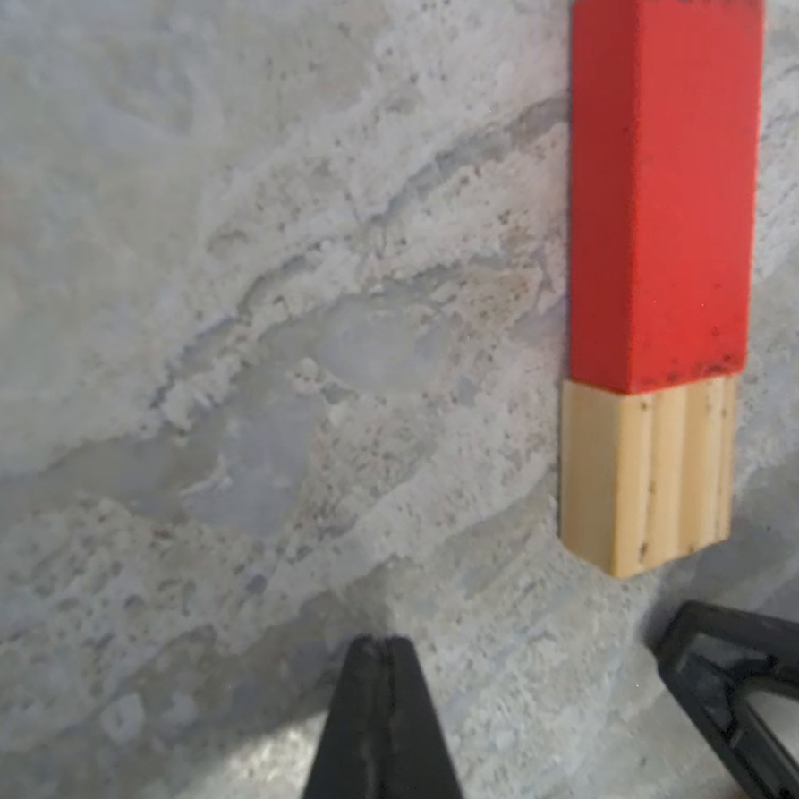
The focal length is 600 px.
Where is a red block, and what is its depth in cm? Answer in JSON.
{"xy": [667, 32], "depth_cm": 8.8}
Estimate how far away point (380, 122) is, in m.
0.087
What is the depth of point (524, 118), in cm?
9.7
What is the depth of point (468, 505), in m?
0.102
